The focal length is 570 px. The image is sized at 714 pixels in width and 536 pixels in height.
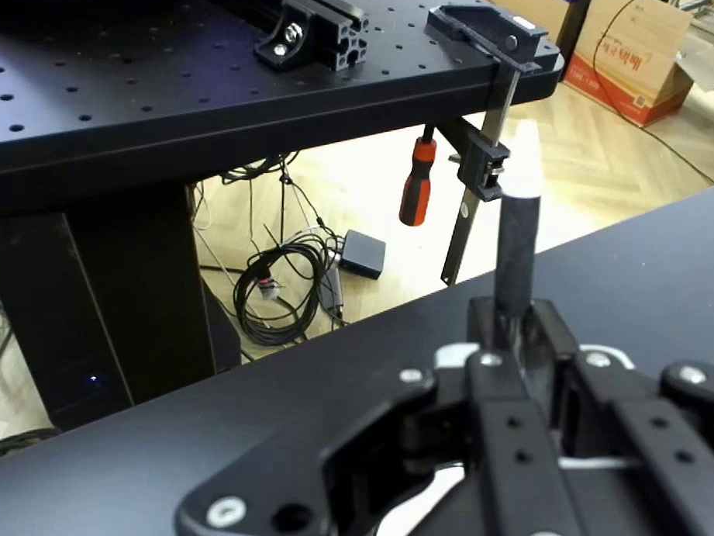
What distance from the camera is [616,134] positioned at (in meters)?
2.201

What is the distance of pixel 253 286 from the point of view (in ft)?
4.267

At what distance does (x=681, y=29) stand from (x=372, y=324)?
84.51 inches

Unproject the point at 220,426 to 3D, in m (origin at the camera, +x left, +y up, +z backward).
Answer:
(0.085, -0.100, -0.368)

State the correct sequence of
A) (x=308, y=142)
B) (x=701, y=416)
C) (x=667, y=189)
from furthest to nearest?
(x=667, y=189), (x=308, y=142), (x=701, y=416)

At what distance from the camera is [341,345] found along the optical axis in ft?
1.371

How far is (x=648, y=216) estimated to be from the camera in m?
0.561

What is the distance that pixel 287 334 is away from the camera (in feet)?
4.259

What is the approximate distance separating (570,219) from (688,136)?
907mm

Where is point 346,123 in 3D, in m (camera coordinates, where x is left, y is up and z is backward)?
(0.006, 0.095, -0.379)

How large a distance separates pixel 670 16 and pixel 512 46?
203.6 centimetres

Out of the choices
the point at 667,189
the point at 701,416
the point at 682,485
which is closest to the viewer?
the point at 682,485

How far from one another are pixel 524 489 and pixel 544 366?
0.228 feet

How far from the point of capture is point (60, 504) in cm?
33.0

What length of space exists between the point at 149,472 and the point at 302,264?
3.515ft

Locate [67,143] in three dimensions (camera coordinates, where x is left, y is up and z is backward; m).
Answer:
(0.143, 0.062, -0.300)

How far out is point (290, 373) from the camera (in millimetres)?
398

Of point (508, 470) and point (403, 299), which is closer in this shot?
point (508, 470)

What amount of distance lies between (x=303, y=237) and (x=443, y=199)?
624mm

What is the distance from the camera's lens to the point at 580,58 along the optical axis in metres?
2.349

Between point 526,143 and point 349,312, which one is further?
point 349,312

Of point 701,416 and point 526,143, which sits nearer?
point 701,416

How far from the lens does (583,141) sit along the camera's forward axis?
213.7 cm
